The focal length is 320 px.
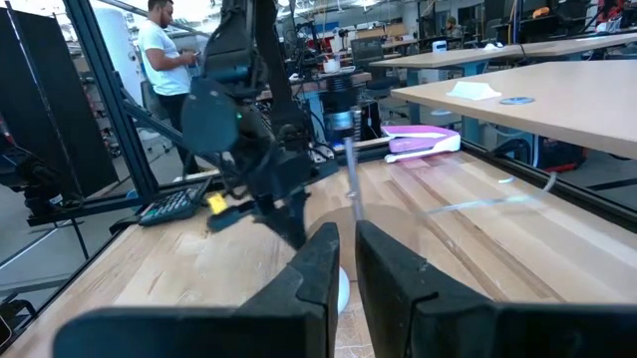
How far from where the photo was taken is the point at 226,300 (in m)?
0.374

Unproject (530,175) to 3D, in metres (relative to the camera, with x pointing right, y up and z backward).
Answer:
(0.342, 0.006, -0.514)

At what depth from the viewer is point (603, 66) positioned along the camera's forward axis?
981 mm

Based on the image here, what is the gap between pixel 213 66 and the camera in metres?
0.339

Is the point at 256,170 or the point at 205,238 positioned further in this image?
the point at 205,238

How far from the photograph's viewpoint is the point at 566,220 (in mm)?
394

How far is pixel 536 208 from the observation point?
0.431 m

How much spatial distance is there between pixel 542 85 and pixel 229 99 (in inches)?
36.32

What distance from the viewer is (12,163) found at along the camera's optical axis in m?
0.680

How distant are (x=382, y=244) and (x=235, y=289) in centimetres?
34.7

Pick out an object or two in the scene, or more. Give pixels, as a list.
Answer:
- person (158, 49)

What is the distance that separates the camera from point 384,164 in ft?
2.333

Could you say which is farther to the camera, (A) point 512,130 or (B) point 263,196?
(A) point 512,130

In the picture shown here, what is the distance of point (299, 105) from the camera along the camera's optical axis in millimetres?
728

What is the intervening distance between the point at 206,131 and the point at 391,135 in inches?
18.43

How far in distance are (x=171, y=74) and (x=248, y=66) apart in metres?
2.170

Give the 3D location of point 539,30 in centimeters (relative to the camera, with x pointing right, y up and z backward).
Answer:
(219.8, 147.6, -316.0)

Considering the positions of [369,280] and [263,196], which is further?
[263,196]
